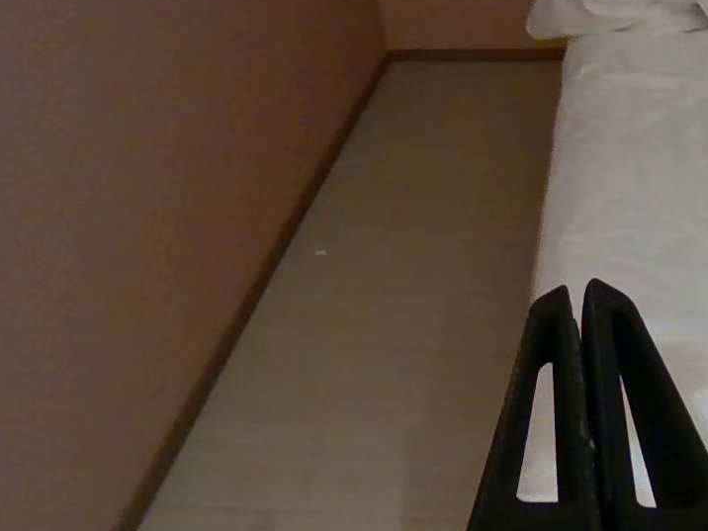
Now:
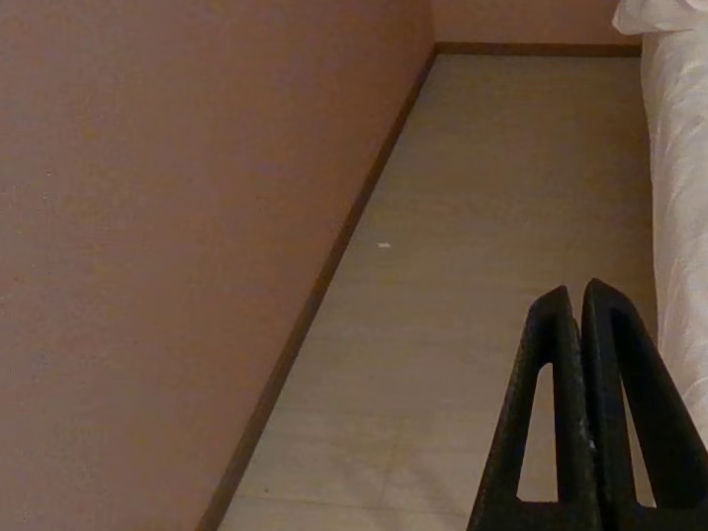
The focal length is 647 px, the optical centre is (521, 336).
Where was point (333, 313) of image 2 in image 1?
[265, 322]
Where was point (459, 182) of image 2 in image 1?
[399, 189]
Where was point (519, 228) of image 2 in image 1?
[455, 233]
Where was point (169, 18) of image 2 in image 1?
[59, 35]
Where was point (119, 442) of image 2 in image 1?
[12, 453]
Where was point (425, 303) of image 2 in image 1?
[357, 309]
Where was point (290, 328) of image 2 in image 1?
[217, 337]
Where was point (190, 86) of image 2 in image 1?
[87, 102]
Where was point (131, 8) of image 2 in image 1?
[11, 26]
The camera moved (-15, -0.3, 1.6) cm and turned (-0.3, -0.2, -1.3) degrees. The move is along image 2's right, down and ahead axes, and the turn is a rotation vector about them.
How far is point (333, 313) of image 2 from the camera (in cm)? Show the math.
In image 1: (265, 322)
Lens distortion: small
Corrected for the turn = (265, 322) rotated by (0.3, 0.2, 1.3) degrees = (268, 313)
Parallax in x = 268 - 333 = -65 px
Pixels from centre = 268 - 521 = -253 px
Depth = (focal length × move right - pixels from centre × move ahead) / parallax = (647 × (-15) - (-253) × 1.6) / (-65) = (-9705 - (-404.8)) / (-65) = -9300.2 / (-65) = 143.1 cm
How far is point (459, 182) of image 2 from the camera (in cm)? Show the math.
In image 1: (399, 189)
Lens distortion: small
Corrected for the turn = (399, 189) rotated by (0.3, 0.2, 1.3) degrees = (405, 183)
Parallax in x = 405 - 459 = -54 px
Pixels from centre = 405 - 521 = -116 px
Depth = (focal length × move right - pixels from centre × move ahead) / parallax = (647 × (-15) - (-116) × 1.6) / (-54) = (-9705 - (-185.6)) / (-54) = -9519.4 / (-54) = 176.3 cm
